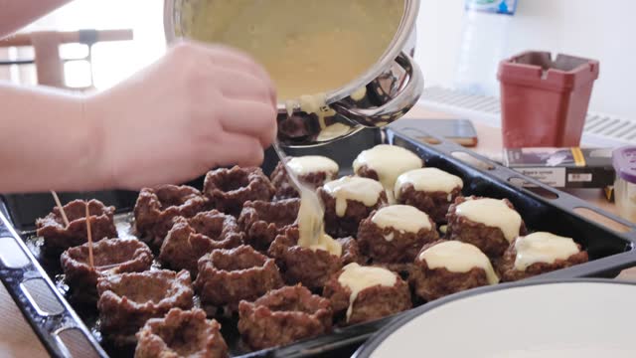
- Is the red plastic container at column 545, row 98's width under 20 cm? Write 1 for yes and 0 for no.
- 1
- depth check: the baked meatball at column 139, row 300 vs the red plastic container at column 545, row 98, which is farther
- The red plastic container
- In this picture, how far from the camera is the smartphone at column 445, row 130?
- 120.0 cm
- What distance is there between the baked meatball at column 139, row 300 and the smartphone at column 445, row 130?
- 47.0 cm
